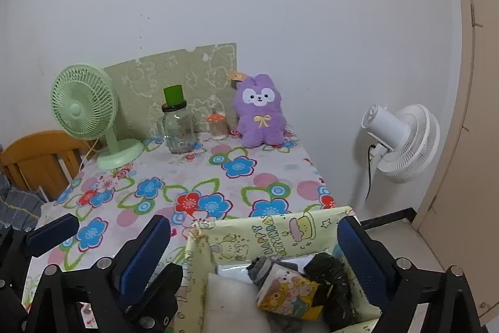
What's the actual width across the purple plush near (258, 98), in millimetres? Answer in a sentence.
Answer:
Measured across, the purple plush near (258, 98) comes to 117 millimeters.
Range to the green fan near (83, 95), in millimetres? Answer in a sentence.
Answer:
Along the camera's viewing axis, the green fan near (83, 95) is 386 millimeters out.
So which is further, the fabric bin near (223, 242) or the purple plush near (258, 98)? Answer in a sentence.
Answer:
Between the purple plush near (258, 98) and the fabric bin near (223, 242), the one that lies farther from the camera is the purple plush.
